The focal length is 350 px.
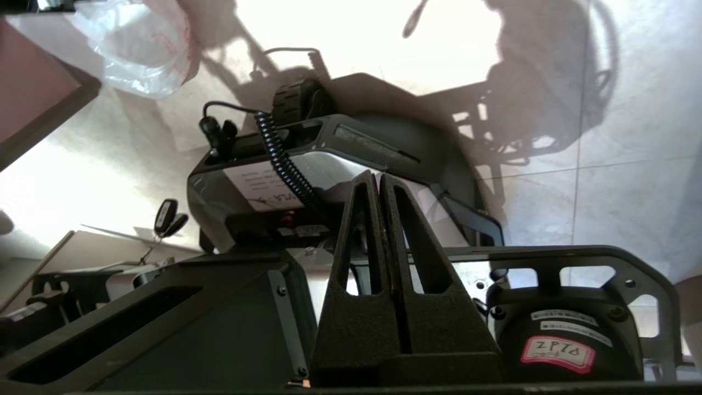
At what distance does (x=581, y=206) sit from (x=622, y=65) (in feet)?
0.96

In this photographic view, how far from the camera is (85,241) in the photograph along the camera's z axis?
1220mm

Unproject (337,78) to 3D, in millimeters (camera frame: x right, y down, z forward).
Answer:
(-23, -218, 633)

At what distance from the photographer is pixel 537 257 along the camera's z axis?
0.865ft

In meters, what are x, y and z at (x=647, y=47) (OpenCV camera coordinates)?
(0.414, -0.212, 0.485)

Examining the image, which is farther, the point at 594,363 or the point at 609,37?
the point at 609,37

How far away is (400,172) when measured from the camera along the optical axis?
0.45 metres

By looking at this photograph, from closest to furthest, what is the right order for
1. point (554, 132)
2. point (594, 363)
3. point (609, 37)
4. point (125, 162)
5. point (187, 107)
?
point (594, 363) < point (609, 37) < point (554, 132) < point (187, 107) < point (125, 162)

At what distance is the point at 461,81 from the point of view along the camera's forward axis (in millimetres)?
584

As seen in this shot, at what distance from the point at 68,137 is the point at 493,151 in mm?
1050

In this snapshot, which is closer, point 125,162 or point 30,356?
point 30,356

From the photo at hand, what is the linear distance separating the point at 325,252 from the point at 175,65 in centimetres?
42.5

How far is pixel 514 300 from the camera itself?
25.8 centimetres

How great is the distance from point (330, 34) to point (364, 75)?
8.8cm

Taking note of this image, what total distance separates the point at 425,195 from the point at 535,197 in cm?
37.5

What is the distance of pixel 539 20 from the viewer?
19.47 inches

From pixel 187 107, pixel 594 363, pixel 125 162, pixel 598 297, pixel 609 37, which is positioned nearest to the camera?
pixel 594 363

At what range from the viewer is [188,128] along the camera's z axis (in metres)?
0.81

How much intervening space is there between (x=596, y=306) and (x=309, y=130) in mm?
377

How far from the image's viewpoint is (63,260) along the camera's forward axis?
1.17 m

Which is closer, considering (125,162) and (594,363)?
(594,363)

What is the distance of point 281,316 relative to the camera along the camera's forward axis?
36.9 cm

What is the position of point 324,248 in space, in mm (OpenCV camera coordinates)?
(-29, 53, 386)
